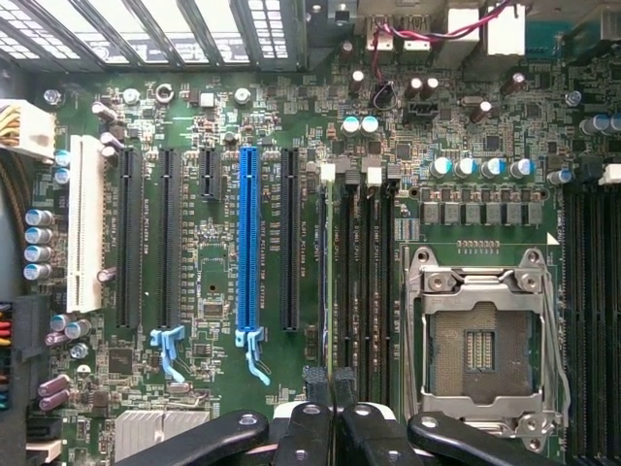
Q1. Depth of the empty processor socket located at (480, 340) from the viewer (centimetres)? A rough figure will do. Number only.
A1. 19

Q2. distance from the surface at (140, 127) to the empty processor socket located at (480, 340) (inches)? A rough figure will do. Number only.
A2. 8

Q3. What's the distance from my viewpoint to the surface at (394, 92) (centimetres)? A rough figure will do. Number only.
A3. 20

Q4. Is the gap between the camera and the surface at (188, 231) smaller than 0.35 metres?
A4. yes

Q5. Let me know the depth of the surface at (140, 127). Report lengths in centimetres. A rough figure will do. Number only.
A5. 20

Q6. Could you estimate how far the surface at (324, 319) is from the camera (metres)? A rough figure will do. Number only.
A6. 0.19

